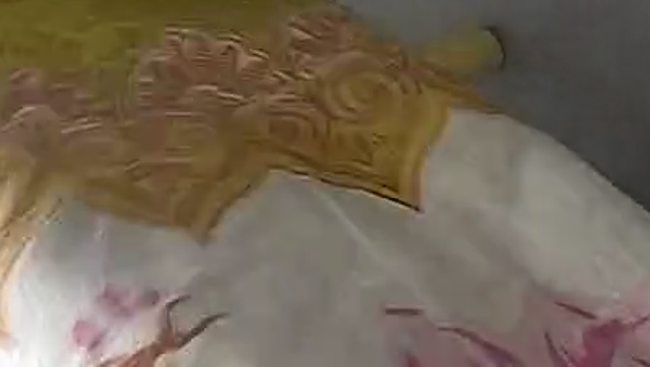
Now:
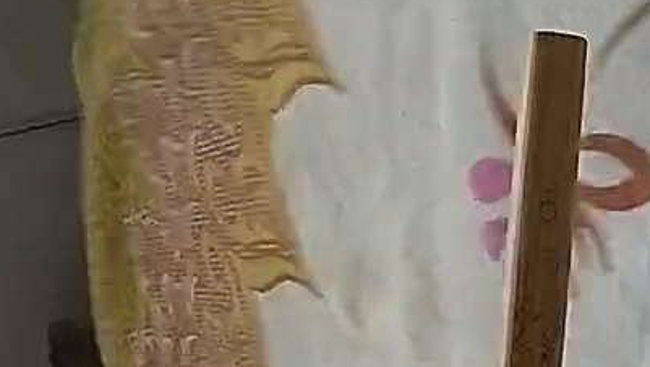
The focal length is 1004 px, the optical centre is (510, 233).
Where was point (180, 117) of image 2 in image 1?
out of view
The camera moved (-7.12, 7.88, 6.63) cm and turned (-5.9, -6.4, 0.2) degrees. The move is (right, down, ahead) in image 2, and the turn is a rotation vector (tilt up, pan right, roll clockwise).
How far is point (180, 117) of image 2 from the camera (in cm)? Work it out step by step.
Match in image 1: out of view, so can't triangulate
Estimated depth ≈ 28.4 cm
